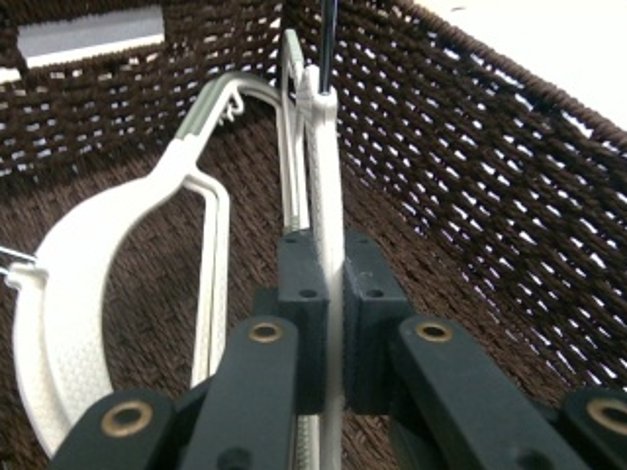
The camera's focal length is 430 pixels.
Range to the basket wall at pixel (x=500, y=214) (inches)? Tell me briefly. Depth: 9.0 inches.
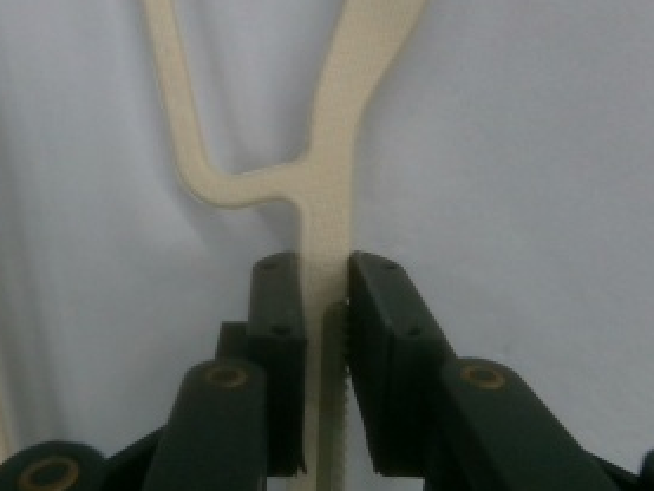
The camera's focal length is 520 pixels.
Range to the spot at (x=343, y=95) (inches)? Tell me briefly. Depth: 3.6 inches.
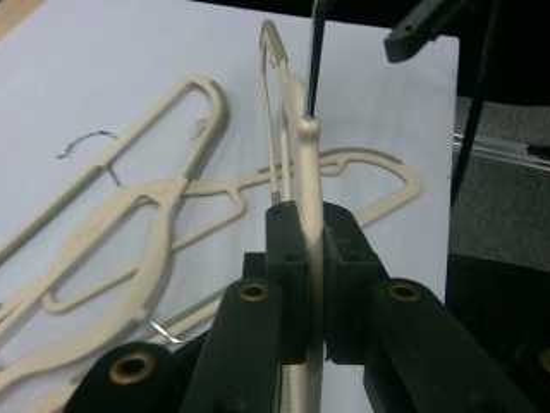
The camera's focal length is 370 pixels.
Range to the spot at (x=73, y=271) (inches)? Tell me briefly. Depth: 10.4 inches.
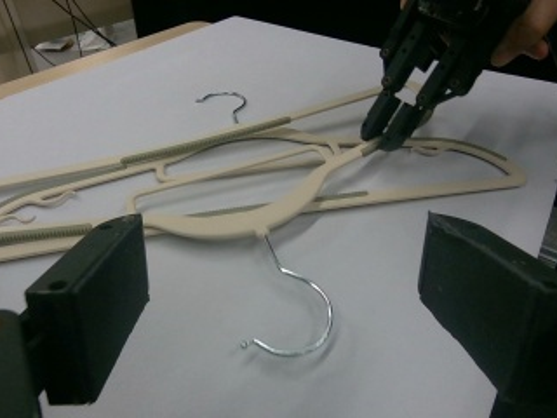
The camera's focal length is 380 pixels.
Range to the spot at (x=481, y=248) (inches)? Tell me briefly. Depth: 3.2 inches.
